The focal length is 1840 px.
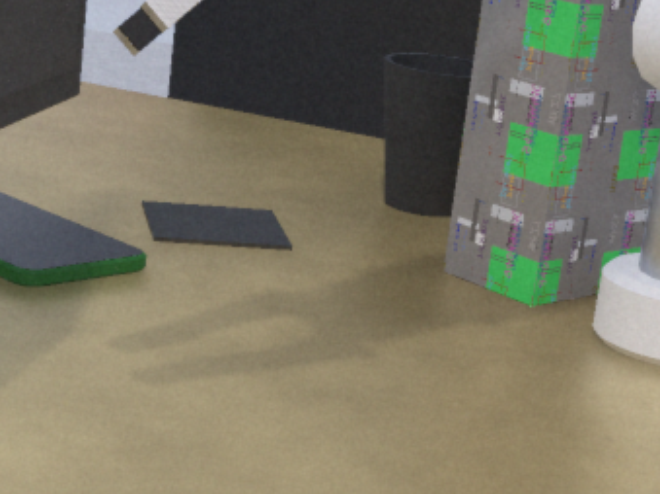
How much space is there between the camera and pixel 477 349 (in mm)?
818

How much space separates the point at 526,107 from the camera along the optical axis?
2.897 ft

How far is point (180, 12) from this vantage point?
633 millimetres

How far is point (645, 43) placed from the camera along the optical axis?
2.708ft

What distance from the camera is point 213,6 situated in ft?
5.198

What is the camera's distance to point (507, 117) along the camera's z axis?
893 mm
